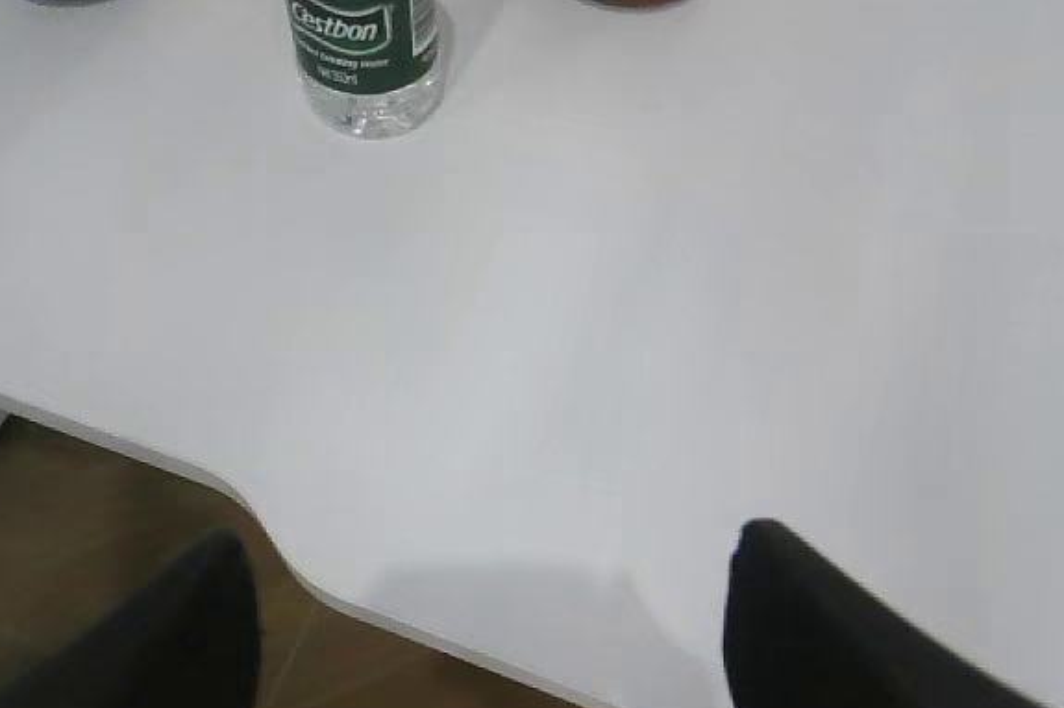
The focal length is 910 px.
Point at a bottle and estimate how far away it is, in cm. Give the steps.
Location: (365, 52)
Opposite edges: (296, 67), (445, 67)
Apparent size = 445 - 296 = 149 px
Physical size ~ 5.7 cm
Depth = focal length * physical size / apparent size = 910 * 5.7 / 149 = 34.8 cm
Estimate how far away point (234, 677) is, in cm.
11.0
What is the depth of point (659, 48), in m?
0.378
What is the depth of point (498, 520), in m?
0.284
